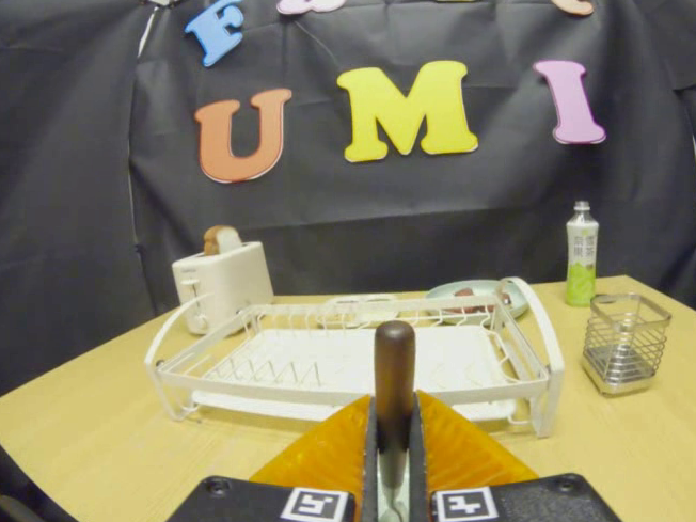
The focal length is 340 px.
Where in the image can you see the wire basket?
(627, 343)

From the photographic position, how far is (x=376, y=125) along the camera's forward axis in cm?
81.1

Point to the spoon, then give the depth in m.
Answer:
(394, 380), 0.111 m

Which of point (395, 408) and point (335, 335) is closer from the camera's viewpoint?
point (395, 408)

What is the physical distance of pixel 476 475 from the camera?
2.81 inches

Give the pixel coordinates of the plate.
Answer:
[445, 293]

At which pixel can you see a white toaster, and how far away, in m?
(223, 281), 0.572 m

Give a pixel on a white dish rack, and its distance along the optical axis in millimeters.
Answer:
[353,364], 425 millimeters

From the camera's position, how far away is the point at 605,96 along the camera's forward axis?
0.625 meters

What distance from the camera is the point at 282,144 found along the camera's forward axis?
33.89 inches

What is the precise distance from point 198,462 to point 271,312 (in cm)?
30.6

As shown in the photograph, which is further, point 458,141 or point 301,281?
point 301,281

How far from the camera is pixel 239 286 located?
620 mm

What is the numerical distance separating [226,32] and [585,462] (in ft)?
4.392

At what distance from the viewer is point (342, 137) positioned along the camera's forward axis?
2.729ft

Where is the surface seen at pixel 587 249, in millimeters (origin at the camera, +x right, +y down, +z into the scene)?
(403, -23, 481)

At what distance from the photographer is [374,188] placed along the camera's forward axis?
839 mm

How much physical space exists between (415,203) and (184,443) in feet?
2.442

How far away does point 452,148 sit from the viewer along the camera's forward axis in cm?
77.8

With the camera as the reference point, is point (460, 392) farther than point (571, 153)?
No

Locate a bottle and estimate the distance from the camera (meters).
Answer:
(581, 254), 0.491 meters

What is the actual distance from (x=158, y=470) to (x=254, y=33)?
1179mm

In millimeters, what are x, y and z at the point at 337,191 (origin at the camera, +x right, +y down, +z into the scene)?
(-28, -201, 859)
